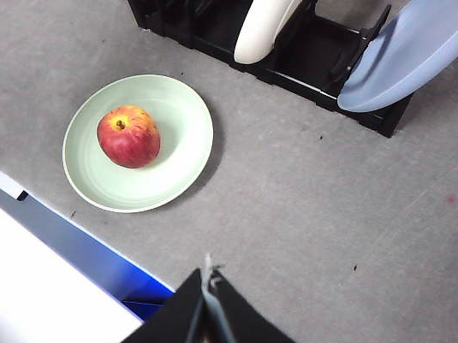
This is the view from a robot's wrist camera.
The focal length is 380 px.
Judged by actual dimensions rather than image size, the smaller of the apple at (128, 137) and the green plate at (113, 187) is the apple.
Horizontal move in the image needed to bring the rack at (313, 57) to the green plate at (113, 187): left.
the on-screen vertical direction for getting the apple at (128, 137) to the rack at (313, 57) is up
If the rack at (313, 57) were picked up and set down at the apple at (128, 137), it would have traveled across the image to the left.
